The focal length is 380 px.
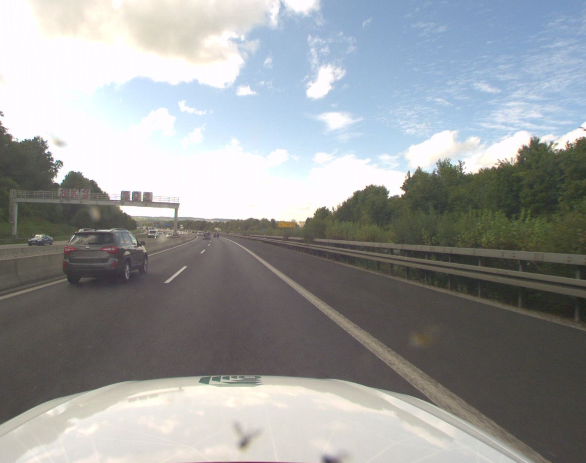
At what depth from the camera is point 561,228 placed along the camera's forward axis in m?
8.70

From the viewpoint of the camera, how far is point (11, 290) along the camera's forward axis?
9.52 meters

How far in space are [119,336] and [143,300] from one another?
3.07 metres

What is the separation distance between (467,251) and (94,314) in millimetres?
9337

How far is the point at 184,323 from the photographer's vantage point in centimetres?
626

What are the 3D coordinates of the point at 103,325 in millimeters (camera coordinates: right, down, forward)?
(-3207, 1564, 5905)

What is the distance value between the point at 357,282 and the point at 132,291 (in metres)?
6.68

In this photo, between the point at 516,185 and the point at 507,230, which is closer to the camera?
the point at 507,230

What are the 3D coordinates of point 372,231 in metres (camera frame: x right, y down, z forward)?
(3.92, 0.00, 21.08)

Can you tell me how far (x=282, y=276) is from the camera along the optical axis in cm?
1335

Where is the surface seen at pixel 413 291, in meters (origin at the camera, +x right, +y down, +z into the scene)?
(2.92, 1.52, 10.46)

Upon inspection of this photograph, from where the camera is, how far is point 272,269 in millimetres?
16277

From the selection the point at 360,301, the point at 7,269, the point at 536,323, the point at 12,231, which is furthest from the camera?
the point at 12,231

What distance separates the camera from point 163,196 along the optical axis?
6115cm

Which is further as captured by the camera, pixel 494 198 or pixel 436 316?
pixel 494 198

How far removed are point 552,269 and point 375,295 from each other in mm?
3455

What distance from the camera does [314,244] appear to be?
28578mm

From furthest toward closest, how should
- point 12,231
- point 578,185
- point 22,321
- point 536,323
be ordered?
point 12,231 → point 578,185 → point 536,323 → point 22,321

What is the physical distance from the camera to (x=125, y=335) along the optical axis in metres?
5.34

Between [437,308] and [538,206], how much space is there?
35663mm

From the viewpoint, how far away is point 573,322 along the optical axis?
790cm

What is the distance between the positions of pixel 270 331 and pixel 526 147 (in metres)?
46.5

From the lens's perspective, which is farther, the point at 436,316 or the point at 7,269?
the point at 7,269
